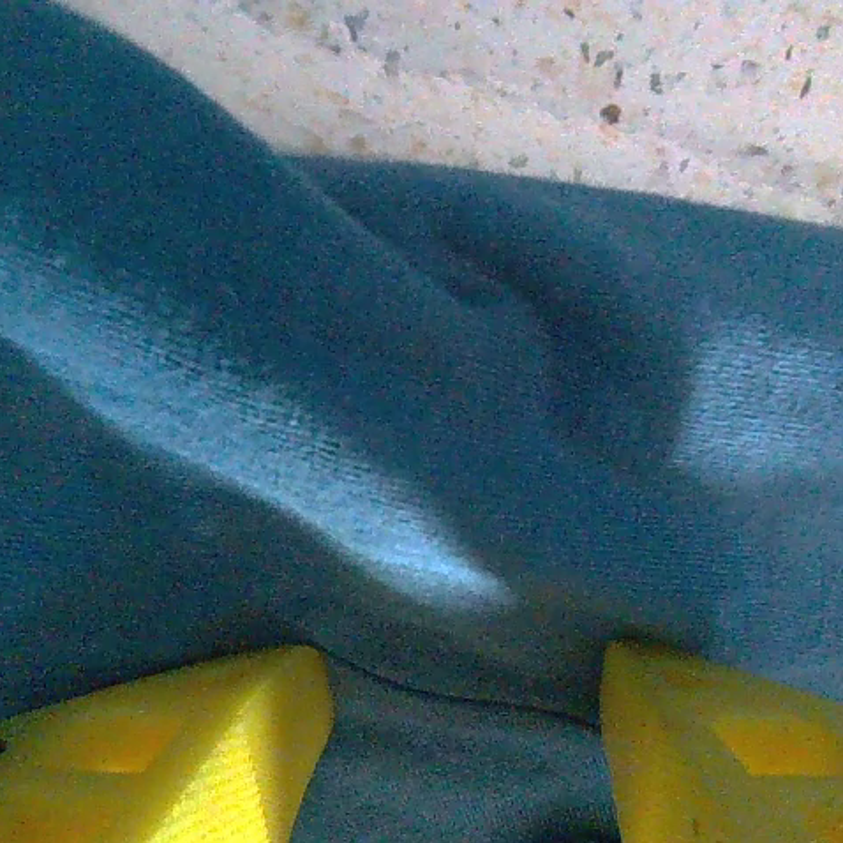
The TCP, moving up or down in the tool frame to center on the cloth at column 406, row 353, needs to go 4 centimeters up.
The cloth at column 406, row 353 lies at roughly 8 centimeters from the camera.
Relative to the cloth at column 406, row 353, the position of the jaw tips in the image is lower.
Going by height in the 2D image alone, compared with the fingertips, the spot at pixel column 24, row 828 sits lower.
